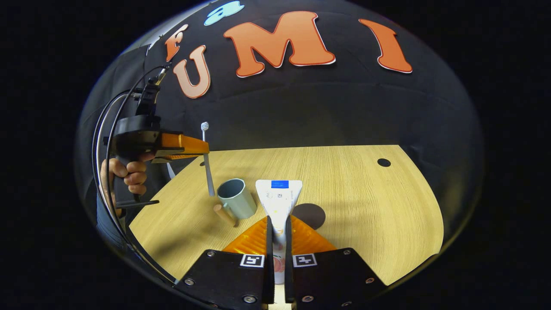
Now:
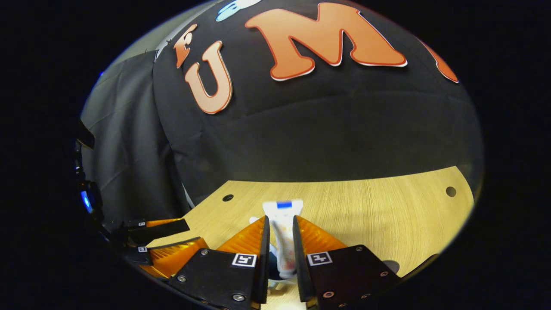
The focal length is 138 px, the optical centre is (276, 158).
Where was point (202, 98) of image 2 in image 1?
[187, 87]
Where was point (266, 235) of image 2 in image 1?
on the gripper
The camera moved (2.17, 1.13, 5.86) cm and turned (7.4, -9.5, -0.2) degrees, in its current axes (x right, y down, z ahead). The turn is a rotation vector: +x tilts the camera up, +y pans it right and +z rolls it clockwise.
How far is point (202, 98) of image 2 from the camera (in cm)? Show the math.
In image 1: (187, 87)
Lens distortion: too large to triangulate
Depth ≈ 49.3 cm
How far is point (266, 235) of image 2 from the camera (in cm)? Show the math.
In image 1: it moves with the camera, so can't triangulate
Depth ≈ 10.1 cm
